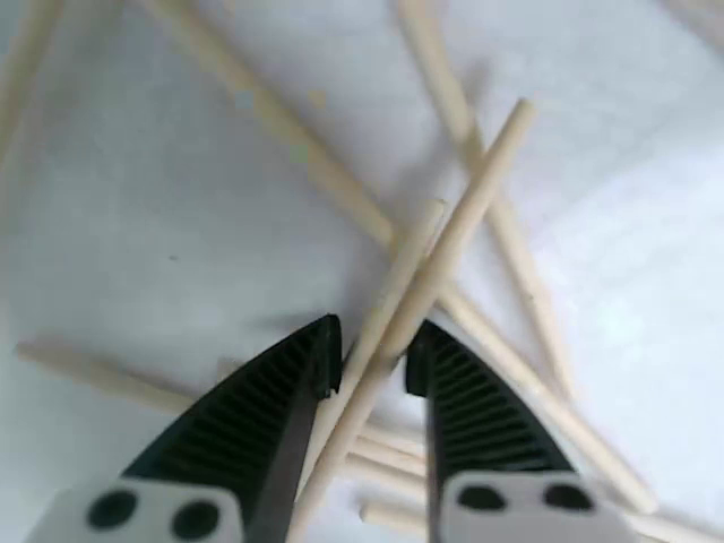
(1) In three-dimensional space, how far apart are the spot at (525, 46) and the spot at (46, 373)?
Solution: roughly 14.1 cm
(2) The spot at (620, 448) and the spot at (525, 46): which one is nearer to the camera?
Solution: the spot at (525, 46)
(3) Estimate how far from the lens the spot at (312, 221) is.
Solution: Close to 11.7 cm.
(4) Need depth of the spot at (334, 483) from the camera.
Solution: Roughly 14.1 cm.
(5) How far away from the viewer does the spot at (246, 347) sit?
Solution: 12.9 cm or so.
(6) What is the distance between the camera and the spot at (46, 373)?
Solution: Roughly 13.6 cm.
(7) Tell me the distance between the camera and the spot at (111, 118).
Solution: About 11.4 cm.
